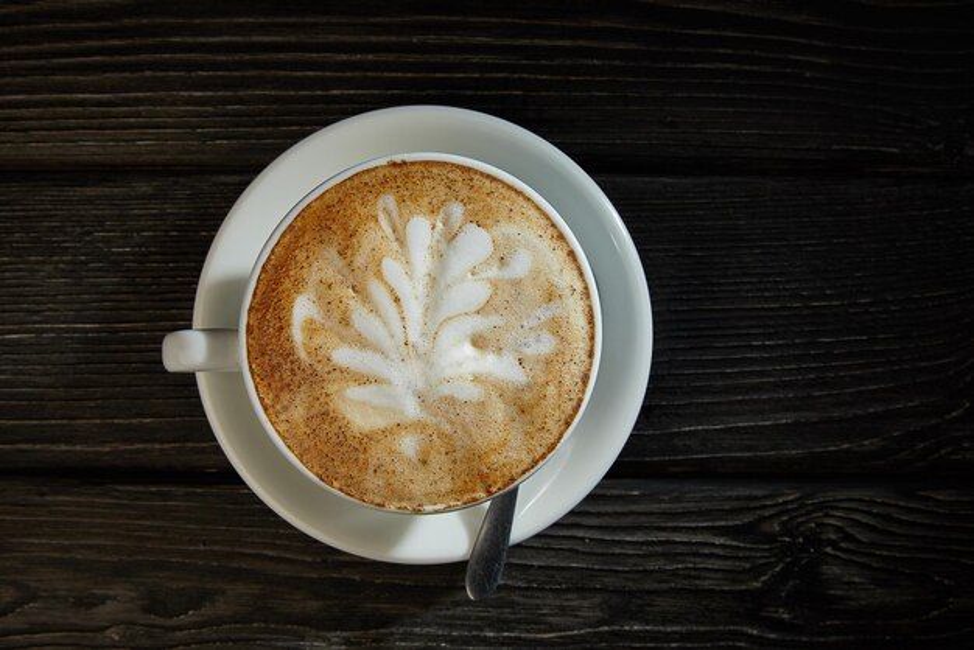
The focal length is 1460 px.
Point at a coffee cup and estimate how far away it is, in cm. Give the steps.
Location: (391, 367)
Opposite edges: (170, 370), (596, 302)
Span in pixels = sqrt((596 - 170)**2 + (370 - 302)**2) = 431 px
Real span ~ 13.7 cm
Distance from the camera = focal length * real span / span in pixels = 1460 * 13.7 / 431 = 46.4 cm
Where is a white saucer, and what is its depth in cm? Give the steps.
Location: (604, 265)
Opposite edges: (296, 526), (557, 150)
Span in pixels = sqrt((557 - 296)**2 + (526 - 150)**2) = 458 px
Real span ~ 15.5 cm
Distance from the camera = focal length * real span / span in pixels = 1460 * 15.5 / 458 = 49.4 cm
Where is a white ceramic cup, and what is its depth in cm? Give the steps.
Location: (237, 345)
Opposite edges: (162, 361), (588, 268)
Span in pixels = sqrt((588 - 162)**2 + (361 - 268)**2) = 436 px
Real span ~ 13.7 cm
Distance from the camera = focal length * real span / span in pixels = 1460 * 13.7 / 436 = 45.9 cm
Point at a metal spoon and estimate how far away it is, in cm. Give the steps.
Location: (490, 546)
Opposite edges: (475, 599), (515, 485)
Span in pixels = sqrt((515 - 475)**2 + (599 - 485)**2) = 121 px
Real span ~ 4.1 cm
Distance from the camera = focal length * real span / span in pixels = 1460 * 4.1 / 121 = 49.5 cm
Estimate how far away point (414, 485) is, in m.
0.463
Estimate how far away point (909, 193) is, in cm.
54.2
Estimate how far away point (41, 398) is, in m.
0.536
